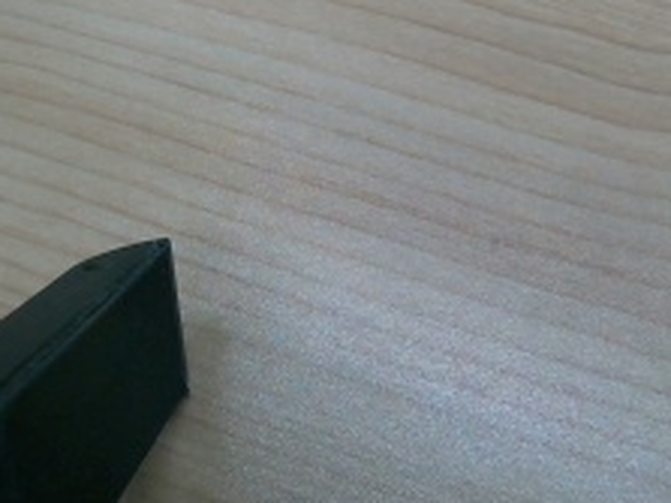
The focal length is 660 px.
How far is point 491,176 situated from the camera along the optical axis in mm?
112

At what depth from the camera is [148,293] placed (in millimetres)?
78

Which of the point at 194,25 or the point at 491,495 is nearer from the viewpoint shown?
the point at 491,495

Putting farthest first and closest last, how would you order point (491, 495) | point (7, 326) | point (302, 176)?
point (302, 176), point (491, 495), point (7, 326)

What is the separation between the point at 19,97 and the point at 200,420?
0.241ft

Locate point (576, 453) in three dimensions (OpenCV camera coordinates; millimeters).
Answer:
(35, 29, 92)

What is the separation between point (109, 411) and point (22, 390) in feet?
0.05

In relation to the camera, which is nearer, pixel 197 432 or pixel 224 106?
pixel 197 432

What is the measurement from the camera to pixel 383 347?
10.3 cm

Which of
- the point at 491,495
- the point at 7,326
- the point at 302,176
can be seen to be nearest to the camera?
the point at 7,326

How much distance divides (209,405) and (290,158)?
44mm

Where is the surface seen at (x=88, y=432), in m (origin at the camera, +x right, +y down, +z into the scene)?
(-0.023, 0.017, 0.068)

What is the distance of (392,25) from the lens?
12.9cm

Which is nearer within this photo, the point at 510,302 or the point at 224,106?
the point at 510,302

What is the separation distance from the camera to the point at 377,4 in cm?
13.1

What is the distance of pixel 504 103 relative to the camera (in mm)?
118

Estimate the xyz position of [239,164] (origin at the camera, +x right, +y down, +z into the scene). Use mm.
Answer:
(-17, -16, 120)

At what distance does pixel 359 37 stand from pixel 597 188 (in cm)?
5.5

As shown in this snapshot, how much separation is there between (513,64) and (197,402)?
8.2 centimetres

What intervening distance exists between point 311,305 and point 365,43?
55 mm

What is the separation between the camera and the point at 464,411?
97 mm

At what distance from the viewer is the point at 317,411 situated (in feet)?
0.33

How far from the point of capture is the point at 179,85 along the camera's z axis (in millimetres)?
129
